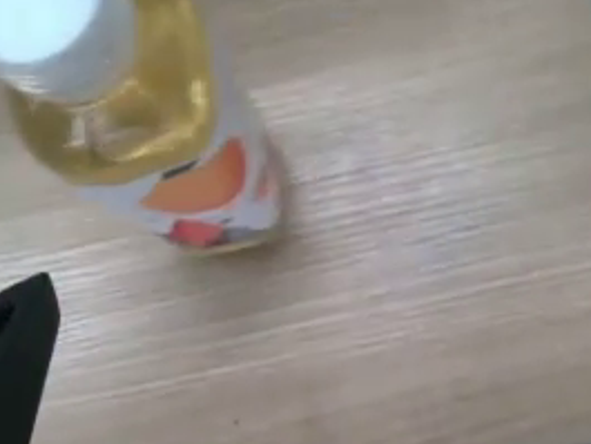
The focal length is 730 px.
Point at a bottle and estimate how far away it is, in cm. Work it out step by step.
Pixel: (134, 114)
Opposite edges: (26, 147), (206, 43)
Size in the image = √((206 − 26)² + (147 − 43)²) = 208 px
Physical size ≈ 6.3 cm
Depth = focal length × physical size / size in the image = 730 × 6.3 / 208 = 22.1 cm
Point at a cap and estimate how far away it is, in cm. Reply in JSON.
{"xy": [45, 1], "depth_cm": 18.3}
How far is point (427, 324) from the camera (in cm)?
34.1
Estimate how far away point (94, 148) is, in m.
0.216
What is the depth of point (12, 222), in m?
0.368
